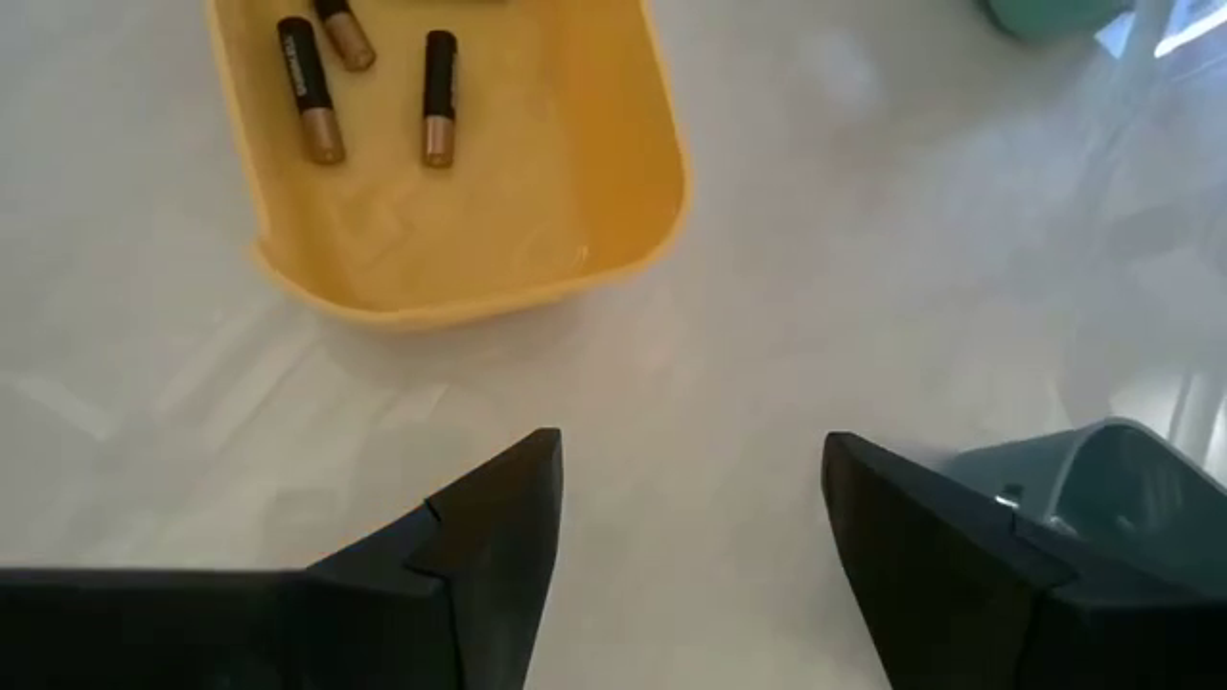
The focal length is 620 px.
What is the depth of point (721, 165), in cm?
23.3
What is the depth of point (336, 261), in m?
0.181
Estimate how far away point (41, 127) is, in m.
0.167
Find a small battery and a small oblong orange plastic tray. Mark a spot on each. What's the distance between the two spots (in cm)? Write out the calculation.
Small battery: pixel (441, 39), depth: about 19.5 cm
Small oblong orange plastic tray: pixel (415, 248), depth: about 18.9 cm
Offset in the image plane: about 6.7 cm
Depth offset = 19.5 - 18.9 = 0.6 cm
Distance = sqrt(offset in the image plane^2 + depth offset^2) = sqrt(6.7^2 + 0.6^2) = 6.7 cm
